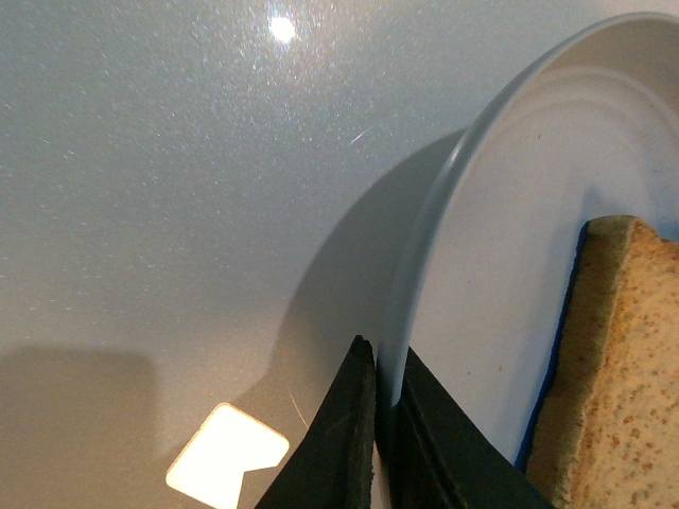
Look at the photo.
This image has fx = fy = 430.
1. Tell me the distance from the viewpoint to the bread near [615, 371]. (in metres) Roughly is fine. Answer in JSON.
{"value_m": 0.13}
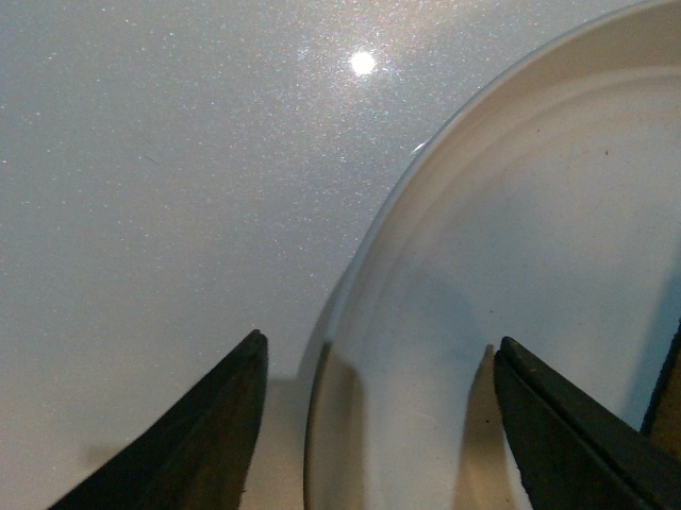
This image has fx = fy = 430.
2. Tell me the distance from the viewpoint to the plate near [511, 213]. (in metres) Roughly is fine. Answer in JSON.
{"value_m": 0.10}
